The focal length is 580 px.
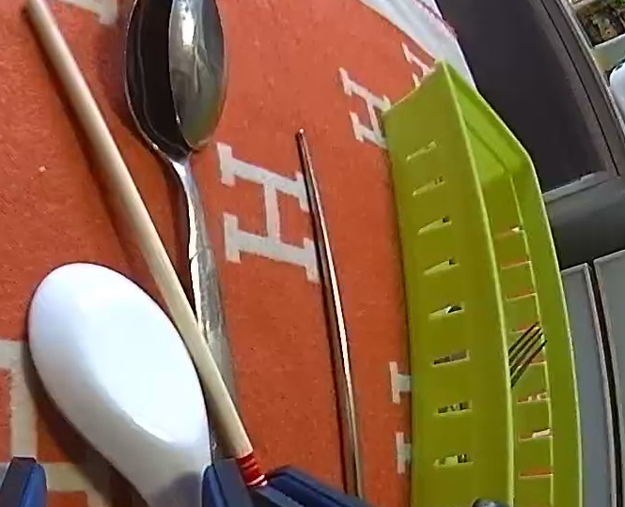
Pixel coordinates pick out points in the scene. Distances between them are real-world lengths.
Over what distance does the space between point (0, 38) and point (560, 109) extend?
0.798m

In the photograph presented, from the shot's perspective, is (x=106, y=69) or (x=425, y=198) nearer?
(x=106, y=69)

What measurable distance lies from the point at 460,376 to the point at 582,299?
23.34 inches

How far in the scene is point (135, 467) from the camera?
118 millimetres

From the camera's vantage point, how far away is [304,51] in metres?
0.268

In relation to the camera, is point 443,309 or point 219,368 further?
point 443,309

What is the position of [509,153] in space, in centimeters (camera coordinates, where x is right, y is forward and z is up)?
(12.8, 35.0, 6.3)

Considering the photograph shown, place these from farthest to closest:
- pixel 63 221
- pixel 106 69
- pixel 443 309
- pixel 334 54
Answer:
pixel 334 54
pixel 443 309
pixel 106 69
pixel 63 221

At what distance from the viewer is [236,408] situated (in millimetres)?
160

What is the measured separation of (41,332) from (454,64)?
0.433 metres

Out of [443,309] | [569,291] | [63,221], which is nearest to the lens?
[63,221]

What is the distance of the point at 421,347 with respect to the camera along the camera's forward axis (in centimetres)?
24.5

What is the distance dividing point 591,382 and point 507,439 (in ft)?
1.925

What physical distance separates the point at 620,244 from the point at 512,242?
1.837 feet

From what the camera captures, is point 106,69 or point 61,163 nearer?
point 61,163

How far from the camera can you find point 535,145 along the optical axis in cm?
79.8

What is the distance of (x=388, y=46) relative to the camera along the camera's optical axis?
14.12 inches

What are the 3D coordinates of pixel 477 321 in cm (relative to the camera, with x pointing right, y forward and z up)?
(6.8, 22.7, -2.5)

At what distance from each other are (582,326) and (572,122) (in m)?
0.276

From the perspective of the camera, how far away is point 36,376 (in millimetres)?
120

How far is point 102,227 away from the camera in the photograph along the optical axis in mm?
148

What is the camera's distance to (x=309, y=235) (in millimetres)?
218

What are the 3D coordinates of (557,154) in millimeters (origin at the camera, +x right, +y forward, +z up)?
(360, 773, 144)
